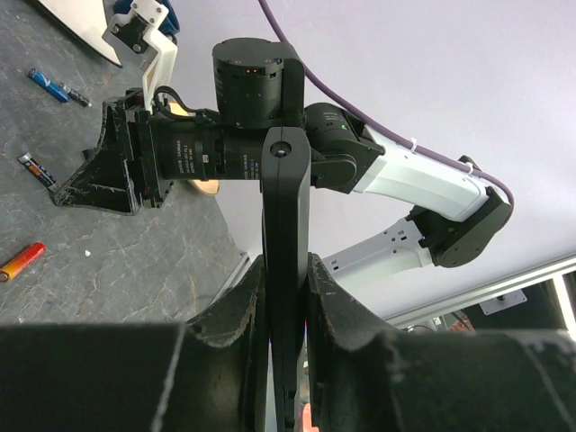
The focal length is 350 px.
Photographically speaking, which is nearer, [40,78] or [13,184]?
[13,184]

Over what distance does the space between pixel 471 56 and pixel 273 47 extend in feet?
2.169

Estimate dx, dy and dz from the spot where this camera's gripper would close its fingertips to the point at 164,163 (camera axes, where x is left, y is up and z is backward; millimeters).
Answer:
(110, 66, -158)

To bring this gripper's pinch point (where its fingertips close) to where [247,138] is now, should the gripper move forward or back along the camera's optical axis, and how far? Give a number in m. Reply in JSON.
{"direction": "forward", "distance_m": 0.158}

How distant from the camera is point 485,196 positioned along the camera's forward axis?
1.360 ft

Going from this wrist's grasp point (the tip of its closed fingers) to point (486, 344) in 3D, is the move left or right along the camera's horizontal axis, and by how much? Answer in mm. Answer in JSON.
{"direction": "right", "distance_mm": 20}

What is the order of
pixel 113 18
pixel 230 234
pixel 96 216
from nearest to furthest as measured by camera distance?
pixel 113 18
pixel 96 216
pixel 230 234

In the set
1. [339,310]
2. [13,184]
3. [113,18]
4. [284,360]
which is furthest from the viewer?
[13,184]

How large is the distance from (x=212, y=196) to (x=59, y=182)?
0.444 m

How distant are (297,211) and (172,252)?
1.512ft

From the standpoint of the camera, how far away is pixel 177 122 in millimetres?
307

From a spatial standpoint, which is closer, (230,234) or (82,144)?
(82,144)

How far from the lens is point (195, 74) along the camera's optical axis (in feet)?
2.584

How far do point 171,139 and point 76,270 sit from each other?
0.151 metres

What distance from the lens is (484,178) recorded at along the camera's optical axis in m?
0.439

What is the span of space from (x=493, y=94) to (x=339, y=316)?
0.858 metres

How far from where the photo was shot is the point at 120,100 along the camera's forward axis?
27.5cm

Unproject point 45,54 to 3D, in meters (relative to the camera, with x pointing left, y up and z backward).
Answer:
(0.280, 0.183, -0.394)

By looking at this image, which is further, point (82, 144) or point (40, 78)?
point (82, 144)

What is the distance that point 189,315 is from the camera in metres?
0.489

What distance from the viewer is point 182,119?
31.0cm

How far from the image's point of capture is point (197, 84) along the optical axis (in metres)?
0.790

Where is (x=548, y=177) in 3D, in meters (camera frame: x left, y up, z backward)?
(-0.578, 0.089, -0.791)

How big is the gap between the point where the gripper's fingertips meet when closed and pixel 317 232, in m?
0.702

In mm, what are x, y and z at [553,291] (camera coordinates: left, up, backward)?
(-707, -203, -952)

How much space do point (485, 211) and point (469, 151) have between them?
432 mm

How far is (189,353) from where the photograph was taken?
41 mm
